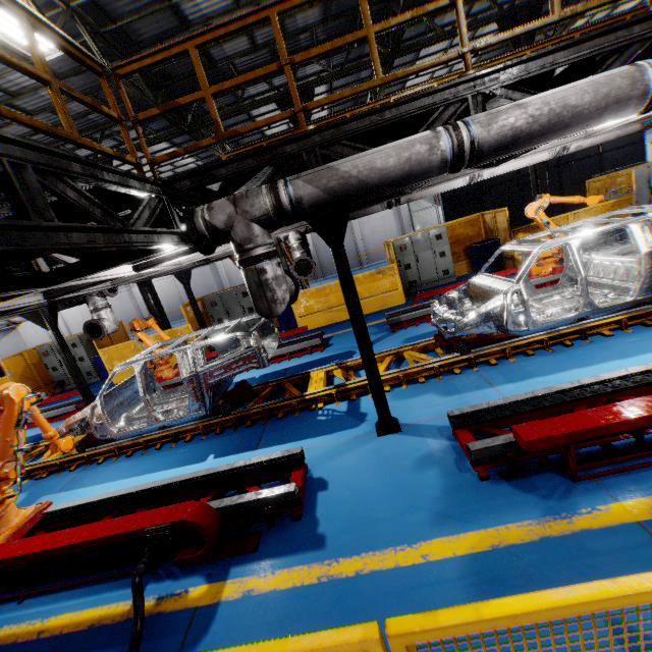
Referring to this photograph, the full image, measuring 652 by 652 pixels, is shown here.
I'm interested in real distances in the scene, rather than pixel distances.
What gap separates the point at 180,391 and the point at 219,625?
19.3ft

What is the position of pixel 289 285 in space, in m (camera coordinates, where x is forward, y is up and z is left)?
(4.23, 0.52, 0.47)

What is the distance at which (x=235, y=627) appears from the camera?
9.36 ft

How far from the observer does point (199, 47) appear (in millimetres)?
3795

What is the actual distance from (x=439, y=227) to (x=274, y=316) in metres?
10.5

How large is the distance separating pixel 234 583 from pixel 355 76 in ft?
56.9

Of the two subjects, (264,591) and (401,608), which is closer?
(401,608)

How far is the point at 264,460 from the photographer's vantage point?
14.5ft

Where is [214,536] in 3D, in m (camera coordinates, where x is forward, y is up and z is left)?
(3.53, -2.27, 1.21)

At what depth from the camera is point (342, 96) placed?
12.6 feet

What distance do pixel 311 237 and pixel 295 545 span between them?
25.6 m

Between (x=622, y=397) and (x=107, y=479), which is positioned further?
(x=107, y=479)

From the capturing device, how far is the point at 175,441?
6566 millimetres

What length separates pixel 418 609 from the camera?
2.57 m

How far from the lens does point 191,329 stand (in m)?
12.5

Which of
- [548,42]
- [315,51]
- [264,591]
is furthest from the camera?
[548,42]

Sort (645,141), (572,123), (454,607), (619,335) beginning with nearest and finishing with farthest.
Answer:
1. (454,607)
2. (572,123)
3. (619,335)
4. (645,141)

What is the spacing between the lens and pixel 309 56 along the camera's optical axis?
12.3 ft

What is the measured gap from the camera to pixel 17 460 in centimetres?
468

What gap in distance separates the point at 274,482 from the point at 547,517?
10.4 feet

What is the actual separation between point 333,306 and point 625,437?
932 cm

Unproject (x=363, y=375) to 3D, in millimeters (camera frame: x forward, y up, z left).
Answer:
(7043, -1067, -803)

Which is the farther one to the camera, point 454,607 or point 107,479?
point 107,479
